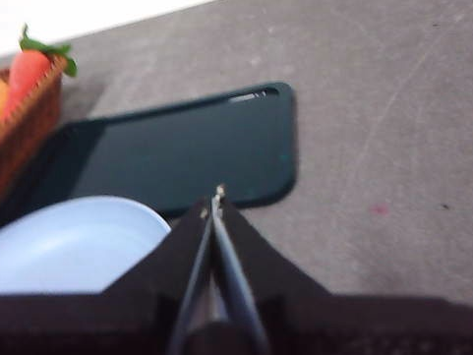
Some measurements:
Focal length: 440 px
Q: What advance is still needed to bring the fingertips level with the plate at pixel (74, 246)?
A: 17.5 cm.
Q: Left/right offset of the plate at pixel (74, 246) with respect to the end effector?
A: 10.5 cm to the left.
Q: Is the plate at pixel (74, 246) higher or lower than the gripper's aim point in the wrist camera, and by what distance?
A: 13.6 cm down.
